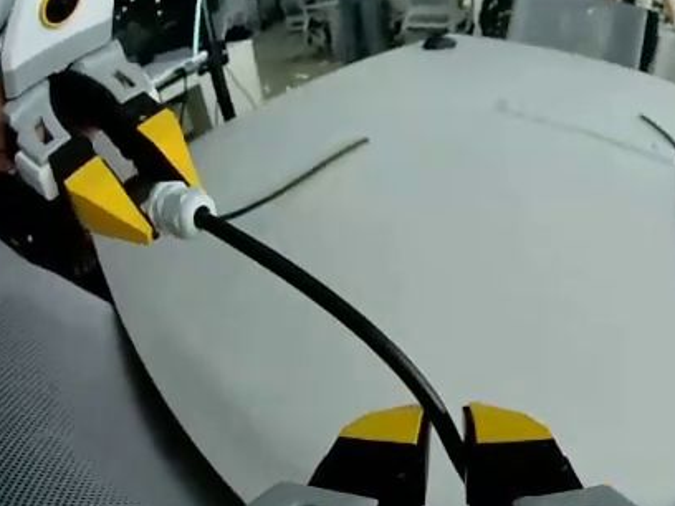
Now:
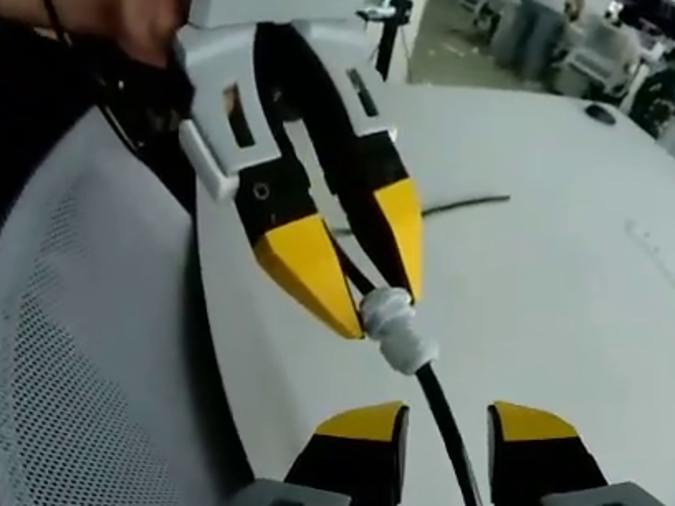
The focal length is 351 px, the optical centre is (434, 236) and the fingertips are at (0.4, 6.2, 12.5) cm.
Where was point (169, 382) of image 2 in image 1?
[136, 444]
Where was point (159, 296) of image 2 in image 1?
[104, 376]
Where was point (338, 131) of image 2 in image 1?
[112, 111]
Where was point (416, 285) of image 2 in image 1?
[192, 178]
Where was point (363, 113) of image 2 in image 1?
[123, 89]
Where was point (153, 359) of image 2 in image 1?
[114, 428]
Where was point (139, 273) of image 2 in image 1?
[80, 361]
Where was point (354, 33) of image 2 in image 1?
[113, 51]
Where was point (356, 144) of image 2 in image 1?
[125, 111]
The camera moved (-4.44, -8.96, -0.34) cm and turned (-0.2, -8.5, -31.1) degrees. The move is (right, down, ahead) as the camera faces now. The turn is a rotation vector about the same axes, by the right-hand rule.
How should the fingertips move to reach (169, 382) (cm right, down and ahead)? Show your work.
Match in image 1: (136, 444)
Lens distortion: too large to triangulate
Depth ≈ 18.7 cm
Right of the camera ≈ -19.6 cm
Down from the camera ≈ 10.8 cm
Offset = (right, down, depth) − fingertips = (-19.6, 10.8, 18.7) − (0.4, 6.2, 12.5) = (-20.0, 4.6, 6.2) cm
Would closing now pinch that exact spot? no
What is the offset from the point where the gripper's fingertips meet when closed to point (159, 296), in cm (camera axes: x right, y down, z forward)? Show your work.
Match in image 1: (104, 376)
Lens distortion: too large to triangulate
Depth ≈ 22.3 cm
Right of the camera ≈ -22.9 cm
Down from the camera ≈ 5.1 cm
Offset = (right, down, depth) − fingertips = (-22.9, 5.1, 22.3) − (0.4, 6.2, 12.5) = (-23.3, -1.1, 9.8) cm
Would closing now pinch that exact spot? no
